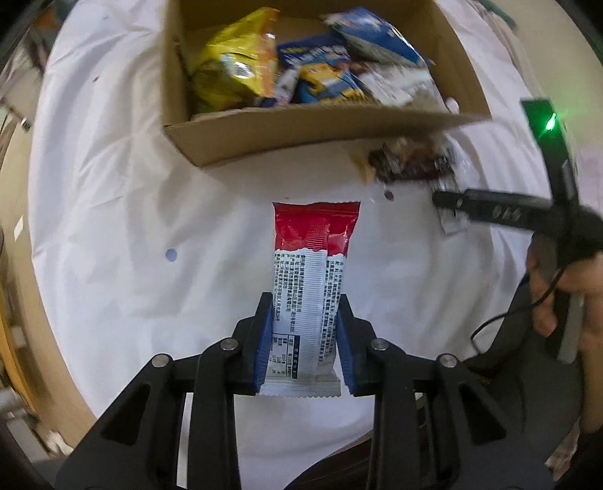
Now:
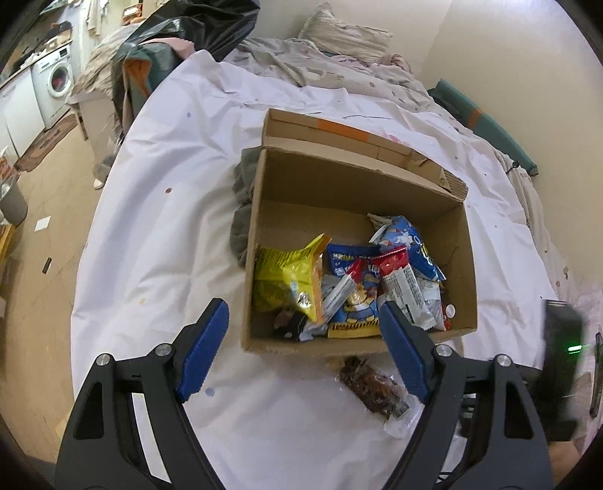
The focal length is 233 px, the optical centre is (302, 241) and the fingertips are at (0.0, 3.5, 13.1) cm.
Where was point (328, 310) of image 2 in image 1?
[281, 82]
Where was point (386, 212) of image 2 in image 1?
[342, 13]
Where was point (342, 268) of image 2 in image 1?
[297, 58]
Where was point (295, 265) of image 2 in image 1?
[231, 42]
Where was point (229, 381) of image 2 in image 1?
[191, 229]
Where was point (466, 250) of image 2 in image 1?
[450, 36]
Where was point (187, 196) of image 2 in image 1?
[114, 70]
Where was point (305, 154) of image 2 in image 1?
out of view
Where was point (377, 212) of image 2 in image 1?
[330, 12]
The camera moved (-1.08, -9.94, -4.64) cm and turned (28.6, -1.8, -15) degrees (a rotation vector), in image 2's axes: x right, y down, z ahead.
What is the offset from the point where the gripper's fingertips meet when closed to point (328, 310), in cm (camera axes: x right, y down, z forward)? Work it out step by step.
Match in image 1: (281, 82)
Lens distortion: too large to triangulate
Depth by eye ~ 21.9 cm
Right of the camera ~ 2.5 cm
Down from the camera ~ 6.7 cm
Offset = (right, down, depth) - fingertips = (2.5, 6.7, 21.9) - (0.0, 3.5, 13.1) = (2.5, 3.2, 8.8) cm
Between the fingers? no
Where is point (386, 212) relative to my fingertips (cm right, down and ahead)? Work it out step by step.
Match in image 1: (342, 13)
Lens distortion: too large to triangulate
Depth by eye ~ 32.4 cm
Right of the camera ~ 12.3 cm
Down from the camera ~ -4.3 cm
Offset = (right, down, depth) - fingertips = (12.3, -4.3, 32.4) - (0.0, 3.5, 13.1) = (12.3, -7.8, 19.3) cm
Between the fingers? no
